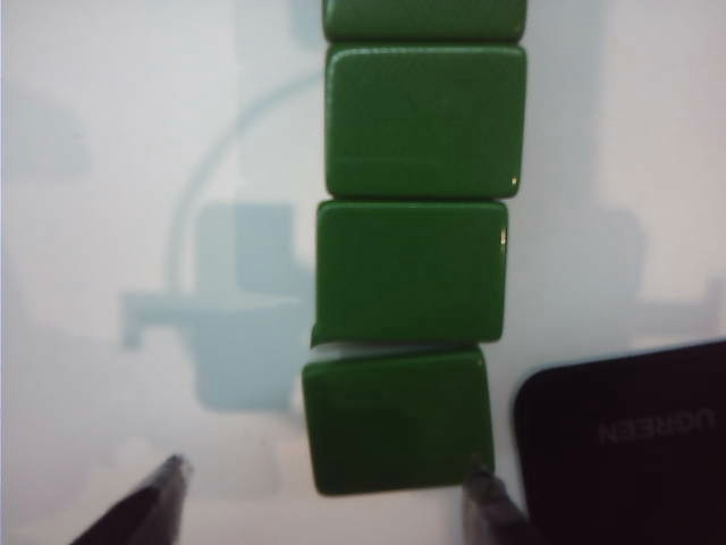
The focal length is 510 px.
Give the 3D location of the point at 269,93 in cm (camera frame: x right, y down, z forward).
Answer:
(-3.1, -5.4, 15.5)

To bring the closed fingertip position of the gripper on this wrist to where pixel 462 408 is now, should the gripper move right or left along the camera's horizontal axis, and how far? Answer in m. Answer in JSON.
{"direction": "right", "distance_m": 0.030}

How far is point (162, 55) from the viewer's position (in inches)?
6.08

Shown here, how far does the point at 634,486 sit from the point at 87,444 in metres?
0.178

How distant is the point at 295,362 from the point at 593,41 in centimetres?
13.2

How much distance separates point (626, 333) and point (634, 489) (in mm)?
50

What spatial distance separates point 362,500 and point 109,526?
0.108 meters

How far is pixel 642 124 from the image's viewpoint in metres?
0.153

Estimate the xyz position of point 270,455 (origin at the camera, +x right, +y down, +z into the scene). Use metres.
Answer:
(-0.034, 0.060, 0.170)

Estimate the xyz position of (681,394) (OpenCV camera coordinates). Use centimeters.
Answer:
(9.5, 3.7, 16.0)

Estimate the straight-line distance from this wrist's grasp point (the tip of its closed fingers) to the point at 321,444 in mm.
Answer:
28

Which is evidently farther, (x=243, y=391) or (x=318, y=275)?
(x=243, y=391)

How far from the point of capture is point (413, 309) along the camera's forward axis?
117 millimetres

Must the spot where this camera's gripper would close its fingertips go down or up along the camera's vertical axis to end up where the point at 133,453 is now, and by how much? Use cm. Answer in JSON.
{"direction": "down", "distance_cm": 2.2}

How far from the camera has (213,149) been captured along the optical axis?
6.21 inches

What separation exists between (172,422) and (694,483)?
169mm

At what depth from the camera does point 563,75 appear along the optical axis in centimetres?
15.2

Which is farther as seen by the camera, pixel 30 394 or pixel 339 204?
pixel 30 394

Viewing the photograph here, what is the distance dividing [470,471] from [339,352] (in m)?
0.042

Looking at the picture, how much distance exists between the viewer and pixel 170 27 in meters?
0.153

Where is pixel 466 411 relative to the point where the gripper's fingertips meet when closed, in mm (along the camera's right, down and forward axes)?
(31, -6, 25)

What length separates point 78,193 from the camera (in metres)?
0.160

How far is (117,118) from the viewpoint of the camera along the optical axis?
15.7 centimetres

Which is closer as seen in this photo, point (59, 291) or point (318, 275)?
point (318, 275)

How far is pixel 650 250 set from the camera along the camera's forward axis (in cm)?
15.8
